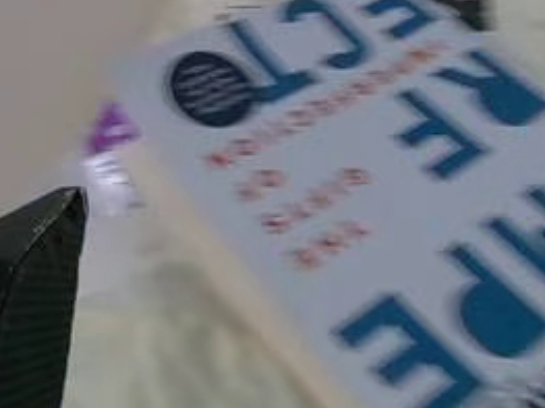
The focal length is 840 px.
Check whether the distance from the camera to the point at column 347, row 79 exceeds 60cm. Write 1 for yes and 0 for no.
0
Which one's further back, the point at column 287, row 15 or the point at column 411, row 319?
It would be the point at column 287, row 15.
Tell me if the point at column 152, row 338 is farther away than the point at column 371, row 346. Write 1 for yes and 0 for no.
1
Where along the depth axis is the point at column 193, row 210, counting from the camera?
Somewhere near 24.4cm.
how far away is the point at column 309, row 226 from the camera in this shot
It's 23.7cm away.
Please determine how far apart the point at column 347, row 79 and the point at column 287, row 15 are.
They're about 3.9cm apart.
